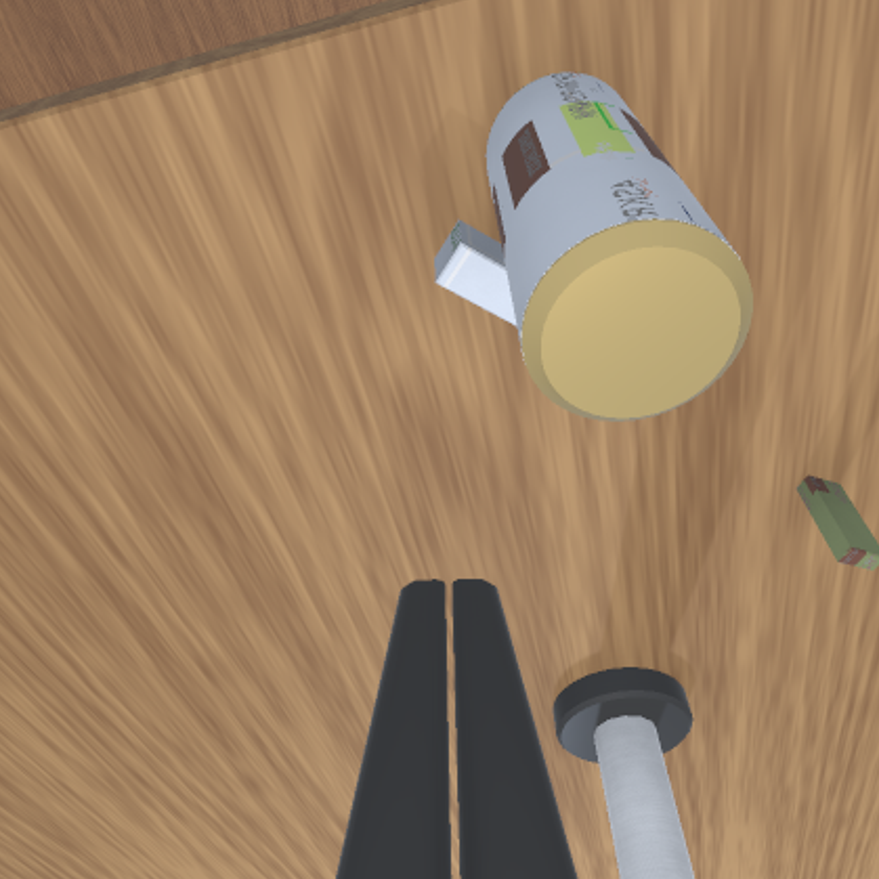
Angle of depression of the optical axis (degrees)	51
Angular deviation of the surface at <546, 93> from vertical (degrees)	0
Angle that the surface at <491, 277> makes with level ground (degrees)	1
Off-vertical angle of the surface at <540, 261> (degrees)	1
